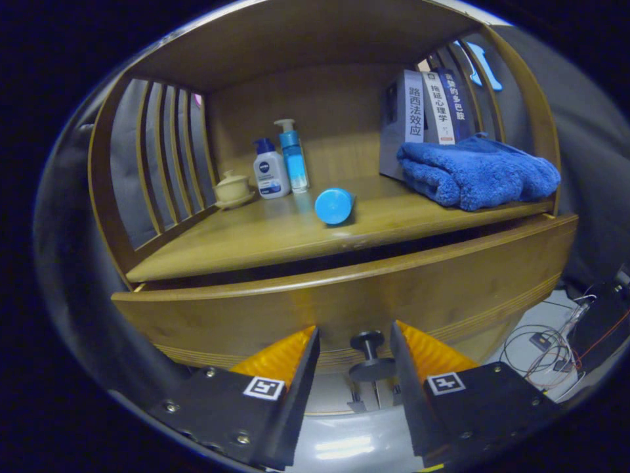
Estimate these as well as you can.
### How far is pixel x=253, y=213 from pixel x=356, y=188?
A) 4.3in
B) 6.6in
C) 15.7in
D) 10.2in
B

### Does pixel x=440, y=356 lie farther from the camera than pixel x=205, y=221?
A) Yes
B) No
B

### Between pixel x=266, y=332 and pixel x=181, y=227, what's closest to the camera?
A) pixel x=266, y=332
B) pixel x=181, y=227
A

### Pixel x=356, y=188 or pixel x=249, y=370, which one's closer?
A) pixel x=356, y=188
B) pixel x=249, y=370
B

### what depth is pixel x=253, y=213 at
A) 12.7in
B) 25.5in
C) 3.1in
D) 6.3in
A

